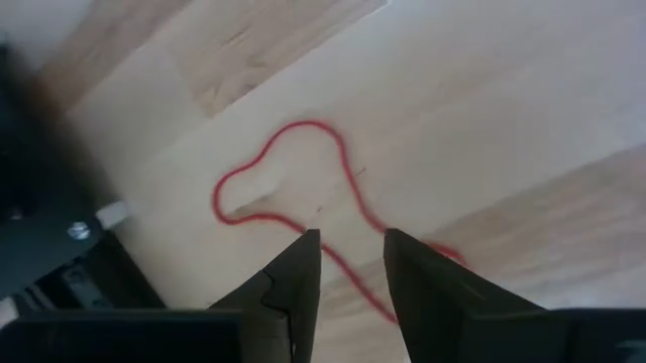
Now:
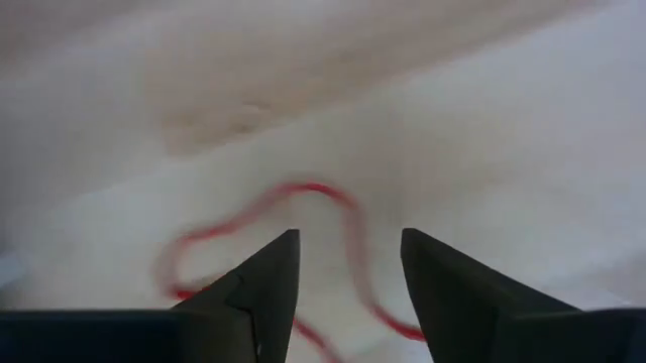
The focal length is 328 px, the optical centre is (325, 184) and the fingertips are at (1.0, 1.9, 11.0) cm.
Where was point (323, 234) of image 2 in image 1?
[320, 160]
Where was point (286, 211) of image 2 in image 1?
[291, 144]
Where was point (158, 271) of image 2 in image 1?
[212, 205]
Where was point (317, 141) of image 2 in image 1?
[304, 84]
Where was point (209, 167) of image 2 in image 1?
[231, 121]
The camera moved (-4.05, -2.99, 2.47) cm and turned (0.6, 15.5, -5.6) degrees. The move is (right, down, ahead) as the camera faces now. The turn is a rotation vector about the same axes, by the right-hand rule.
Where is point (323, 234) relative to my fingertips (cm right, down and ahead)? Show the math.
Match in image 1: (320, 160)
Lens distortion: small
Without the rotation = (320, 160) rotated by (-0.6, -15.5, 5.6) degrees = (231, 158)
Parallax in x = 231 - 323 = -92 px
Pixels from centre = 231 - 325 = -94 px
Depth = (focal length * move right - pixels from centre * move ahead) / parallax = (328 * (-4.05) - (-94) * 2.47) / (-92) = (-1328.4 - (-232.18)) / (-92) = -1096.22 / (-92) = 11.9 cm
Right of the camera = (x - centre x) * depth / focal length = (323 - 325) * 11.9 / 328 = -0.1 cm
Down from the camera = (y - centre y) * depth / focal length = (234 - 184) * 11.9 / 328 = 1.8 cm
Offset = (right, down, depth) - fingertips = (-0.1, 1.8, 11.9) - (1.0, 1.9, 11.0) = (-1.1, -0.1, 0.9) cm
Is that point where the fingertips would close? maybe
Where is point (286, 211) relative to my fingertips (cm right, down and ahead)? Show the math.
Match in image 1: (291, 144)
Lens distortion: small
Without the rotation = (291, 144) rotated by (-0.6, -15.5, 5.6) degrees = (201, 137)
Parallax in x = 201 - 286 = -85 px
Pixels from centre = 201 - 325 = -124 px
Depth = (focal length * move right - pixels from centre * move ahead) / parallax = (328 * (-4.05) - (-124) * 2.47) / (-85) = (-1328.4 - (-306.28)) / (-85) = -1022.12 / (-85) = 12.0 cm
Right of the camera = (x - centre x) * depth / focal length = (286 - 325) * 12.0 / 328 = -1.4 cm
Down from the camera = (y - centre y) * depth / focal length = (211 - 184) * 12.0 / 328 = 1.0 cm
Offset = (right, down, depth) - fingertips = (-1.4, 1.0, 12.0) - (1.0, 1.9, 11.0) = (-2.4, -0.9, 1.0) cm
Is that point where the fingertips would close? maybe
